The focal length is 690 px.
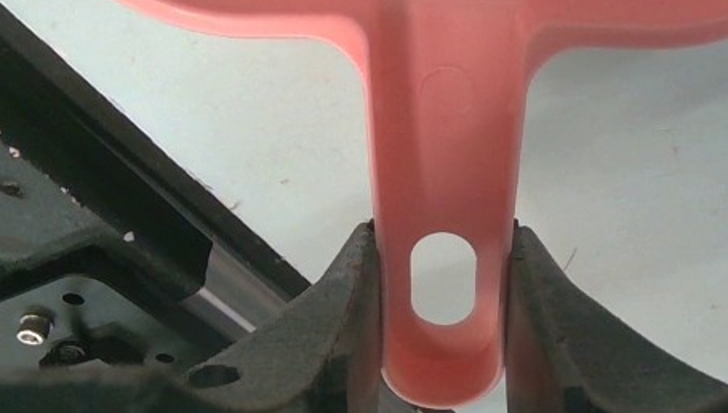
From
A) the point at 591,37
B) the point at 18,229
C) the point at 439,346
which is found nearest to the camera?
the point at 591,37

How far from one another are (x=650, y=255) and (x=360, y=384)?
0.496ft

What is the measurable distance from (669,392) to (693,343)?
214 millimetres

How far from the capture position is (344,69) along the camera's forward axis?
0.169 meters

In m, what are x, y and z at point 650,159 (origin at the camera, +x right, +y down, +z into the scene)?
(0.081, -0.013, 0.185)

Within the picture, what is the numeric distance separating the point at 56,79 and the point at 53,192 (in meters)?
0.033

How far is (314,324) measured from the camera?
0.313ft

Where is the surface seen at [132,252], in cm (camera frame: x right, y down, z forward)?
(-6.9, 1.3, 22.2)

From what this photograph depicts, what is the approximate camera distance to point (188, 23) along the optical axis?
4.26 inches

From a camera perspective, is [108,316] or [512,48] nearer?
[512,48]

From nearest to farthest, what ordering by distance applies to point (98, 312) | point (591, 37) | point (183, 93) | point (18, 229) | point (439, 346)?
point (591, 37)
point (439, 346)
point (183, 93)
point (18, 229)
point (98, 312)

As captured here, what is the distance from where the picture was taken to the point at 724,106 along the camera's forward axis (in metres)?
0.169

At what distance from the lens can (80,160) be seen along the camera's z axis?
0.204m

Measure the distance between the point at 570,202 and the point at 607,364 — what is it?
0.419 feet

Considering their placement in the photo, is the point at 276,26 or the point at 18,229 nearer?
the point at 276,26

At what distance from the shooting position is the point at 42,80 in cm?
19.0

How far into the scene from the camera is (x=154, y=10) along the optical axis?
10.8cm

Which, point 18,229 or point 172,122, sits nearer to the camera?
point 172,122

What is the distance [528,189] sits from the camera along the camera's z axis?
197mm

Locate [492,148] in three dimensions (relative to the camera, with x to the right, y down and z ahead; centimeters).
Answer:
(2.2, -1.0, 11.7)

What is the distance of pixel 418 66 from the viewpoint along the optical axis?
11.1 centimetres

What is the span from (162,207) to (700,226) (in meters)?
0.168

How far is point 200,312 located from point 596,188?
0.457ft
